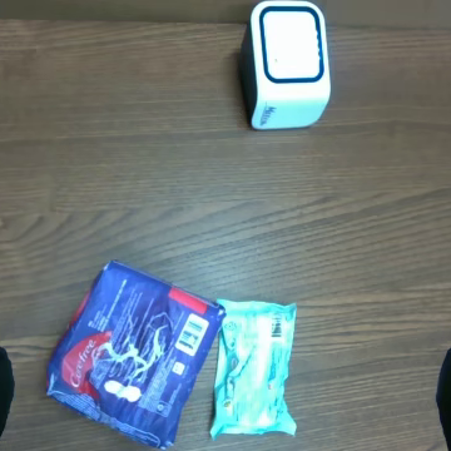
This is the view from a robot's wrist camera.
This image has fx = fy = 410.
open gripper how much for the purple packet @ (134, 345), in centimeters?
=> I'd estimate 11.6 cm.
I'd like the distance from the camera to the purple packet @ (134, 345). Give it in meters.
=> Roughly 0.343 m from the viewpoint.
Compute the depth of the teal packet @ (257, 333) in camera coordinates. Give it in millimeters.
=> 400 mm.
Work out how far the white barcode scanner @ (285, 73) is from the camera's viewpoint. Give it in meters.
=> The camera is 0.450 m from the white barcode scanner @ (285, 73).
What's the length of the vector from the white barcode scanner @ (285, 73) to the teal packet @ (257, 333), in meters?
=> It comes to 0.282 m.
